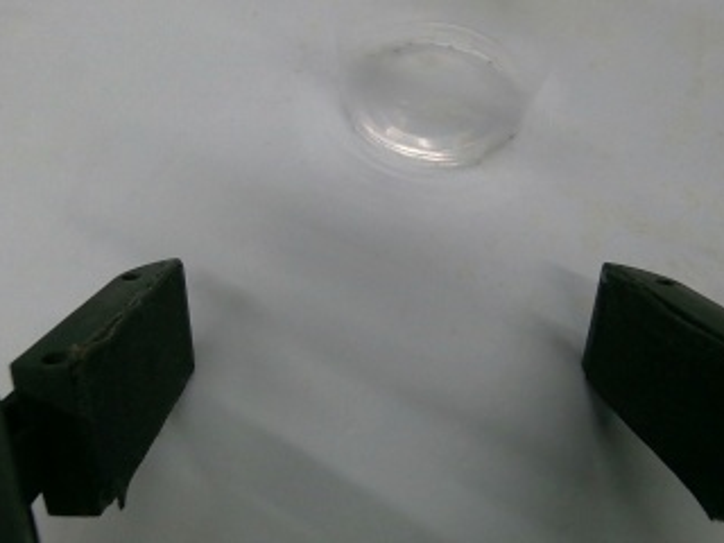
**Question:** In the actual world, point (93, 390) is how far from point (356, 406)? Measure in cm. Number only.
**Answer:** 5.2

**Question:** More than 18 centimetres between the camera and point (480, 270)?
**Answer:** Nope

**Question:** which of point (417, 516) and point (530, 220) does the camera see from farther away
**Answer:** point (530, 220)

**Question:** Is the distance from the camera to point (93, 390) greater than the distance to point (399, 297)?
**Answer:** Nope

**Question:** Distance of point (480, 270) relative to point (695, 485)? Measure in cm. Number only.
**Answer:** 5.6

